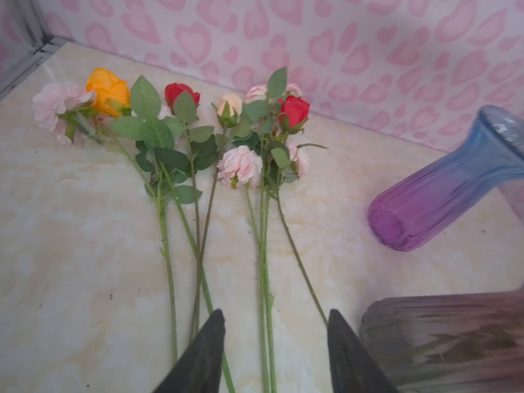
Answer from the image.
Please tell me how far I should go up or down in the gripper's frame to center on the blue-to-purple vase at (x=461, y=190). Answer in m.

0.04 meters down

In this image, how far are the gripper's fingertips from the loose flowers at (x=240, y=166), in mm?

262 millimeters

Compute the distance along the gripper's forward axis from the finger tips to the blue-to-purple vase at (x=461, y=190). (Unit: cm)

20 centimeters

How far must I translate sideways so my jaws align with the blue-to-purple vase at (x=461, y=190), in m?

0.25 meters to the right

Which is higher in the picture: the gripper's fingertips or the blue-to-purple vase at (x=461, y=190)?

the blue-to-purple vase at (x=461, y=190)

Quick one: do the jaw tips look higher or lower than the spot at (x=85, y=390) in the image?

higher

